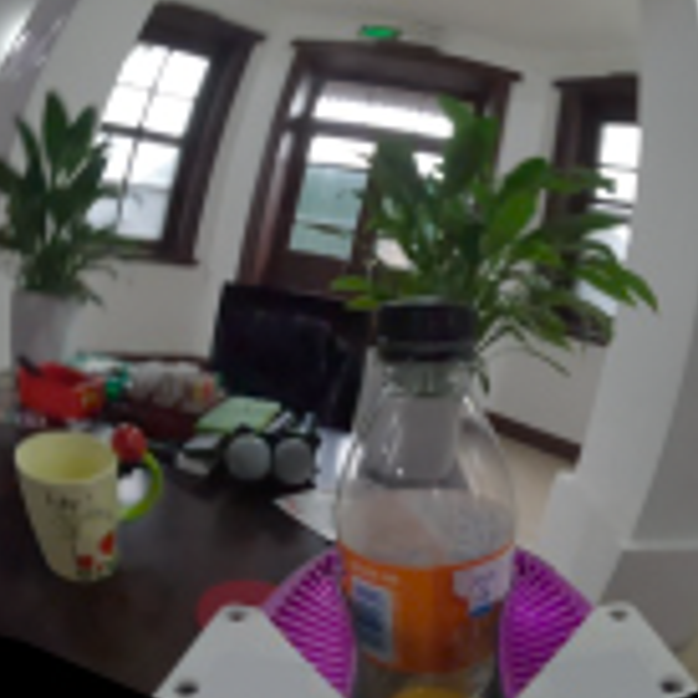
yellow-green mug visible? Yes.
